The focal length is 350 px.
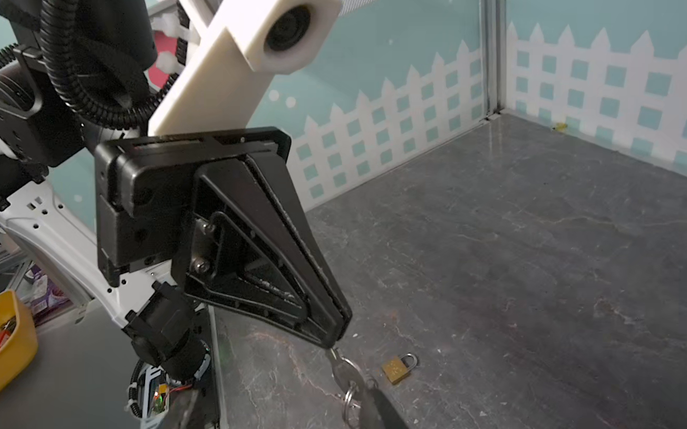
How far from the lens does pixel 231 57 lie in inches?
5.04

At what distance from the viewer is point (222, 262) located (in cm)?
15.4

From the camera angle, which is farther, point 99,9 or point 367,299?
point 367,299

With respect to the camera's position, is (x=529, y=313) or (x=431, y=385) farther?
(x=529, y=313)

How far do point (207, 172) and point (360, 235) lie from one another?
1.737 feet

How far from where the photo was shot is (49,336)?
2.100 ft

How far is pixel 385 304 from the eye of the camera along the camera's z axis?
532 mm

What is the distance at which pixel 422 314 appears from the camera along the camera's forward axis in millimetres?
505

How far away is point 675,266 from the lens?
0.485 meters

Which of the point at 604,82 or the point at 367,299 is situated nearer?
the point at 367,299

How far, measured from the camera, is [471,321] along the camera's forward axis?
48.4cm

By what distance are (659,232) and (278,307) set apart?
0.564m

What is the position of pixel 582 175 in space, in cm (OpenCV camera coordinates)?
(36.8, -5.7, 63.6)

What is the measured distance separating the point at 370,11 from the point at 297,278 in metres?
0.686

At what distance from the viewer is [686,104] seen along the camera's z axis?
59.3 centimetres

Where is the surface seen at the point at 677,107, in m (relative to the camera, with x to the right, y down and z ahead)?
(0.469, -0.144, 0.604)

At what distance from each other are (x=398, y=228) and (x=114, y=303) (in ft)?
1.494
